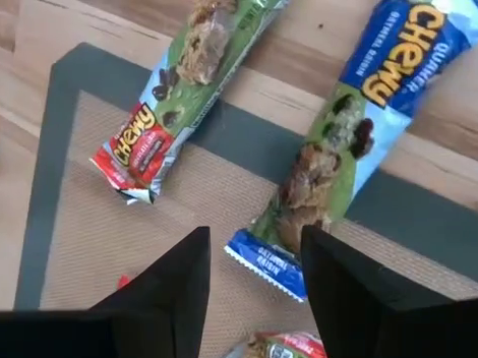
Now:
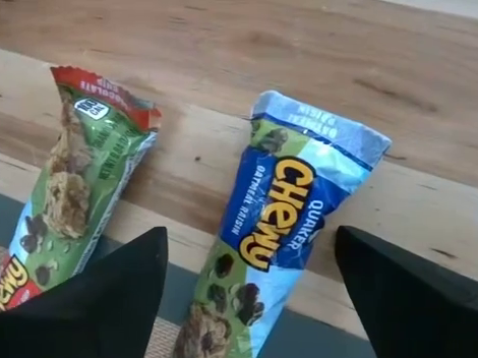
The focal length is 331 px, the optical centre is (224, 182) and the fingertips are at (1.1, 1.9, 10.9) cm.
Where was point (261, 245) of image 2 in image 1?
[385, 82]
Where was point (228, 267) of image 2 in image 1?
[346, 107]
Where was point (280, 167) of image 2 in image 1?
[414, 11]
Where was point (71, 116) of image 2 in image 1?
out of view
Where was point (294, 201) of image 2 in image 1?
[422, 43]
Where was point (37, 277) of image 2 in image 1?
[163, 121]
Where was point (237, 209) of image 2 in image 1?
[365, 53]
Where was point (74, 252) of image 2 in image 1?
[201, 99]
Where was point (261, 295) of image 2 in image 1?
[375, 131]
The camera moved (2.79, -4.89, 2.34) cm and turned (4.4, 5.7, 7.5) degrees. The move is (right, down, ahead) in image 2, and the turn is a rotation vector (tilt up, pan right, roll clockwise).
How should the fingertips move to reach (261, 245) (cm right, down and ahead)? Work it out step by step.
Same point in image 1: (385, 82)
Lens distortion: small
With the camera's turn undone = (385, 82) rotated by (-4.4, -5.7, -7.5) degrees = (331, 96)
Shift in y = 96 - 245 = -149 px
Pixels from centre = 96 - 182 = -86 px
Depth = (focal length * move down - pixels from centre * move ahead) / shift = (331 * (-4.89) - (-86) * 2.34) / (-149) = (-1618.59 - (-201.24)) / (-149) = -1417.35 / (-149) = 9.5 cm
Right of the camera = (x - centre x) * depth / focal length = (261 - 224) * 9.5 / 331 = 1.1 cm
Down from the camera = (y - centre y) * depth / focal length = (245 - 182) * 9.5 / 331 = 1.8 cm
Offset = (right, down, depth) - fingertips = (1.1, 1.8, 9.5) - (1.1, 1.9, 10.9) = (0.0, -0.1, -1.4) cm
Would closing now pinch that exact spot? yes
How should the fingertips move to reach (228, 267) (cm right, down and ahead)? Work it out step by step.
Same point in image 1: (346, 107)
Lens distortion: small
With the camera's turn undone = (346, 107) rotated by (-4.4, -5.7, -7.5) degrees = (300, 123)
Shift in y = 123 - 267 = -144 px
Pixels from centre = 123 - 182 = -59 px
Depth = (focal length * move down - pixels from centre * move ahead) / shift = (331 * (-4.89) - (-59) * 2.34) / (-144) = (-1618.59 - (-138.06)) / (-144) = -1480.53 / (-144) = 10.3 cm
Right of the camera = (x - centre x) * depth / focal length = (228 - 224) * 10.3 / 331 = 0.1 cm
Down from the camera = (y - centre y) * depth / focal length = (267 - 182) * 10.3 / 331 = 2.6 cm
Offset = (right, down, depth) - fingertips = (0.1, 2.6, 10.3) - (1.1, 1.9, 10.9) = (-1.0, 0.7, -0.6) cm
Would closing now pinch that exact spot? yes
